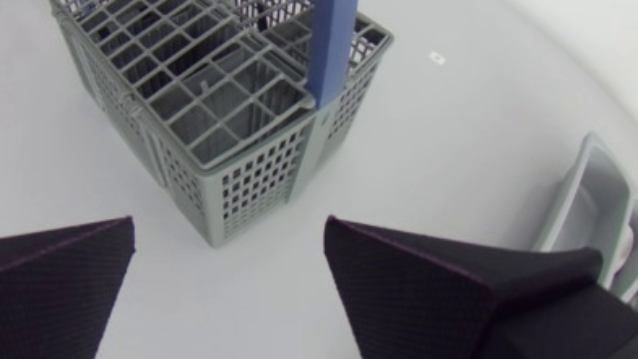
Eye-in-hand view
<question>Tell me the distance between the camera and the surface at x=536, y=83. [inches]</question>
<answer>Approx. 16.8 in</answer>
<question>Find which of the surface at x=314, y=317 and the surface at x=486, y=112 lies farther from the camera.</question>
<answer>The surface at x=486, y=112</answer>
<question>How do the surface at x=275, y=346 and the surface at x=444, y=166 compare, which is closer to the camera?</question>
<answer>The surface at x=275, y=346</answer>
